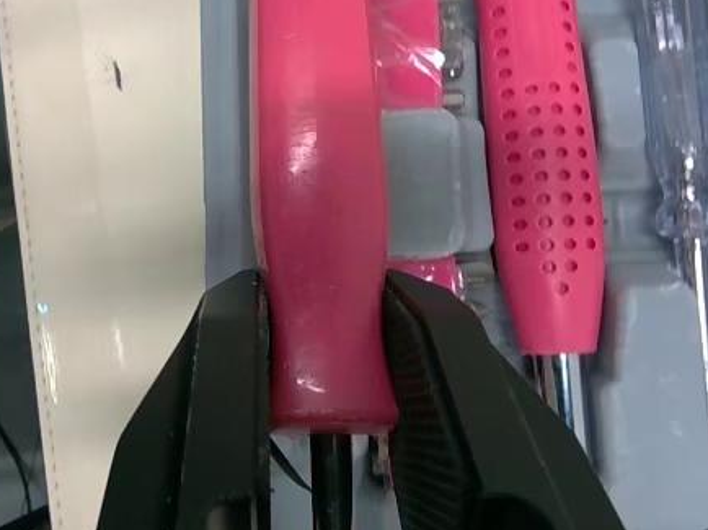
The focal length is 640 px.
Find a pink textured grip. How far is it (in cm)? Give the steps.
Location: (545, 185)
Edge pixels: (486, 123), (590, 114)
Apparent size = √((590 - 486)² + (123 - 114)²) = 104 px
Real size ≈ 2.0 cm
Distance = focal length × real size / apparent size = 640 × 2.0 / 104 = 12.3 cm
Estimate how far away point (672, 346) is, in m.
0.13
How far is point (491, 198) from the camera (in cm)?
13.6
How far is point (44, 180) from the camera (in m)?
0.16
